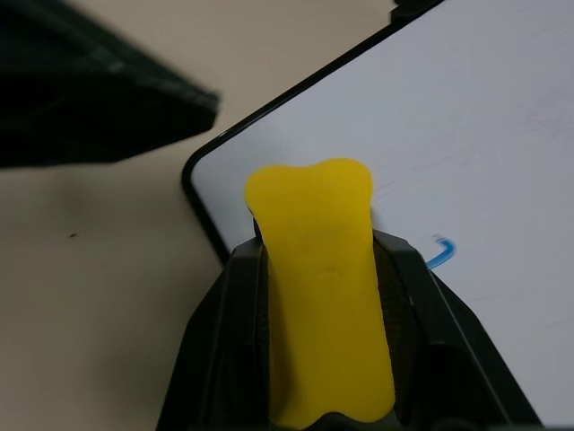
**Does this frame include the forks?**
No

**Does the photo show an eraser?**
Yes

